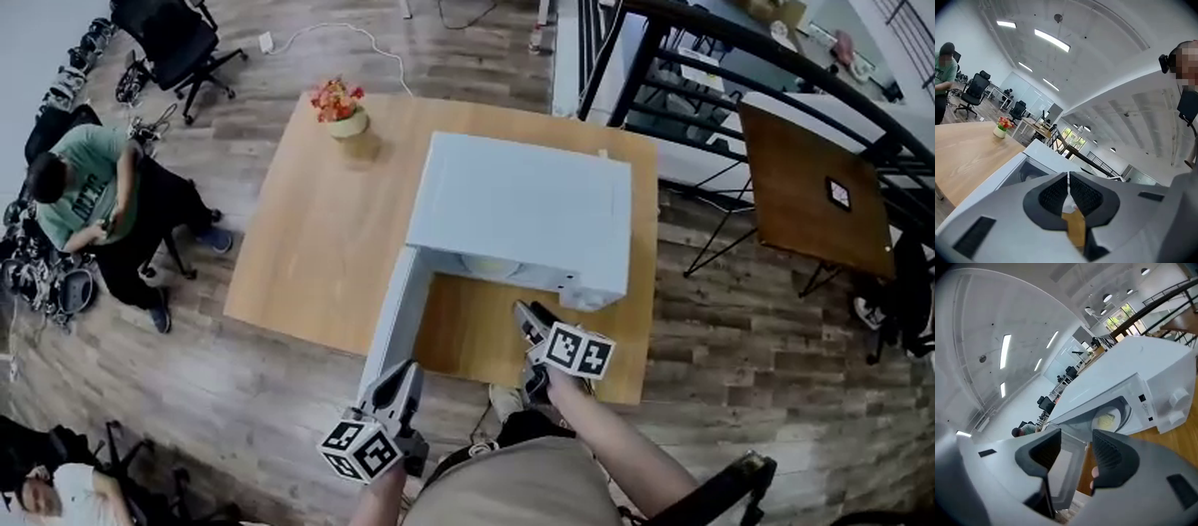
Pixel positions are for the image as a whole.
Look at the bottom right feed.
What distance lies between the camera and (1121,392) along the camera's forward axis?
12.8 centimetres

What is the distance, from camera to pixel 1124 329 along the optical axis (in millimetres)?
561

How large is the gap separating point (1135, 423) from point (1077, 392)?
23.8 centimetres

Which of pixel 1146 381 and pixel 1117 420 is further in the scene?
pixel 1117 420

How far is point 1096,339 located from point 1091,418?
2.765 m

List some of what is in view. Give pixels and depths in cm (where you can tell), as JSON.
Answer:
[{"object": "open microwave", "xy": [1132, 371], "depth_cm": 10.1}, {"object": "door", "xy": [1062, 469]}]

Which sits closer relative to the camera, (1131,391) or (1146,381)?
(1146,381)

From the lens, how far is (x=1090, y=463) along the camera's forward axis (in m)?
0.278

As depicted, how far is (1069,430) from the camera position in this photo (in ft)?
1.152

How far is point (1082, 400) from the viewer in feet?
0.622

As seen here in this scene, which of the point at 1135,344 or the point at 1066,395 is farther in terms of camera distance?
the point at 1066,395

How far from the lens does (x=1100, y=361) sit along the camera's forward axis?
0.911 feet

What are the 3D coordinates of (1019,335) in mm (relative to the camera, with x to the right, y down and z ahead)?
(-1931, -2314, 2431)

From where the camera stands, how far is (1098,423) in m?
0.342

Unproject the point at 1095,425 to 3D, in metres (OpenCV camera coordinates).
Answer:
(0.141, 0.153, 0.354)

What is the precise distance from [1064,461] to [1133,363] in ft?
1.336

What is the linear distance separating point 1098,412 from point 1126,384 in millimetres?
312

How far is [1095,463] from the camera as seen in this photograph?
10.28 inches
